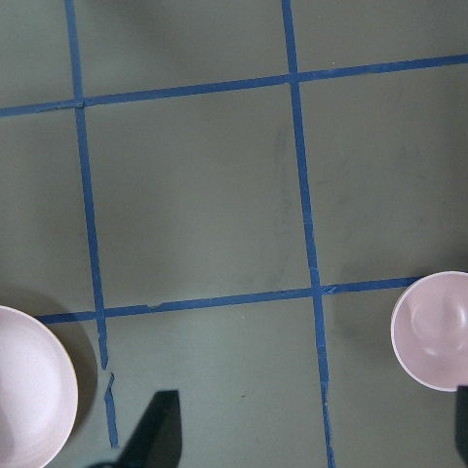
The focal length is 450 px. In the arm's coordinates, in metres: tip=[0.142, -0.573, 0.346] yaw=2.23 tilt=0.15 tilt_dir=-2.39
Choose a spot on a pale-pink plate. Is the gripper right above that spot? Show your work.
Pale-pink plate: pixel (451, 319)
Going straight down, the gripper lands at: (301, 302)
Offset right in the picture ≈ 0.164 m
Offset up in the picture ≈ -0.021 m
Picture right, in the arm's axes = (cos(yaw), sin(yaw)) = (cos(2.23), sin(2.23)) = (-0.612, 0.790)
Picture up, in the arm's axes = (-sin(yaw), cos(yaw)) = (-0.790, -0.612)
Move = offset right · picture right + offset up · picture up = 0.164 · (-0.612, 0.790) + (-0.021) · (-0.790, -0.612) = (-0.084, 0.142) m
New position = tip + move = (0.142, -0.573) + (-0.084, 0.142) = (0.058, -0.431) m
Distance to move = √((-0.084)² + 0.142²) = 0.165 m
Lined up (within 0.02 m)? 0.165 ≥ 0.02, so no
